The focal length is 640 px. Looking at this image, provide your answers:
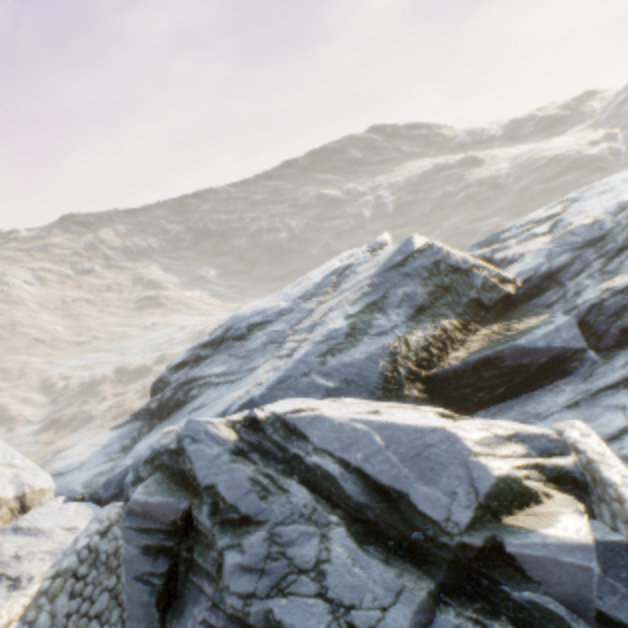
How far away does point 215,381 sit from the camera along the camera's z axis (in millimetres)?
16883

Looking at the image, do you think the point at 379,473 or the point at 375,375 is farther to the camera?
the point at 375,375

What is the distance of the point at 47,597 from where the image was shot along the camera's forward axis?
9.41 metres

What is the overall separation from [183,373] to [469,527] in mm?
13302

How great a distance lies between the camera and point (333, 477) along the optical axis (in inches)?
366

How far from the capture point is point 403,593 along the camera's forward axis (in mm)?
7954

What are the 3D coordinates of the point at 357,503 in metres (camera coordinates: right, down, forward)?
(0.53, 2.66, 9.11)

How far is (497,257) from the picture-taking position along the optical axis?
21130 millimetres

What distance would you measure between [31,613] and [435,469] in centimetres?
638

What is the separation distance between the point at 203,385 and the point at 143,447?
271 cm

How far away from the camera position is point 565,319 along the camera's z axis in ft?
49.2

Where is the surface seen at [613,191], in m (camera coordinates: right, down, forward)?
(8.42, -3.51, 21.07)

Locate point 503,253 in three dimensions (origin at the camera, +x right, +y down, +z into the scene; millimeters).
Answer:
(5464, -1766, 21087)

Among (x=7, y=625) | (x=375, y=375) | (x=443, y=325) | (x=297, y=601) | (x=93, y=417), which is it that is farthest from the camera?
(x=93, y=417)

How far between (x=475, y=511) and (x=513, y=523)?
0.52 m

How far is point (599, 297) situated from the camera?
15576mm

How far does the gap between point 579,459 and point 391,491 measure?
3.18m

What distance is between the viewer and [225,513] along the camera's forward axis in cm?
919

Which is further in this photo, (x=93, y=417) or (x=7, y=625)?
(x=93, y=417)

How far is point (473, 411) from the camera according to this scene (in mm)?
14590

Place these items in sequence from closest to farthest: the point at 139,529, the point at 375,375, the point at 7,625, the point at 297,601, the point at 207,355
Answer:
the point at 297,601 < the point at 7,625 < the point at 139,529 < the point at 375,375 < the point at 207,355

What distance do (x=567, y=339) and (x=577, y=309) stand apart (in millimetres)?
1519

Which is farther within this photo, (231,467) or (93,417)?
(93,417)
